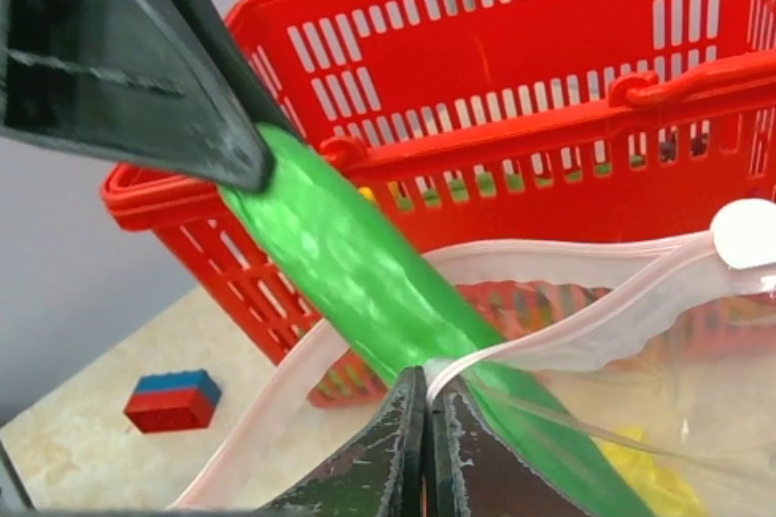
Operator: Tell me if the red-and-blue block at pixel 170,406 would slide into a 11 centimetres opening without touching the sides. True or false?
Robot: True
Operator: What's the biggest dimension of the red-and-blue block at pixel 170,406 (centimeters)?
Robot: About 7.5 centimetres
